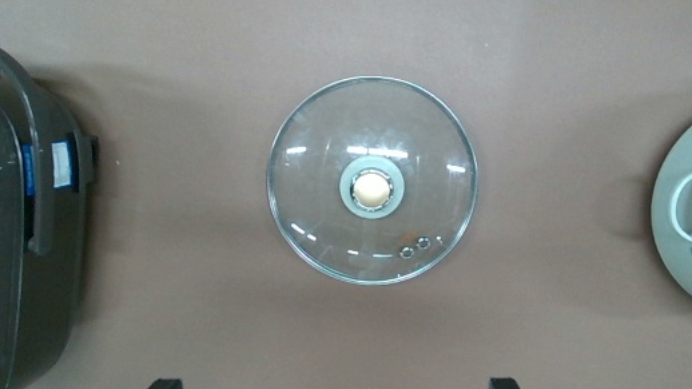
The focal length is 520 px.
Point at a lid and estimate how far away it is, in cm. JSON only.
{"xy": [373, 171], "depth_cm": 57.6}
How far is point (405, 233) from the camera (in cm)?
60.5
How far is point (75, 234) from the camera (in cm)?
55.1
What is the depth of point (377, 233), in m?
0.606
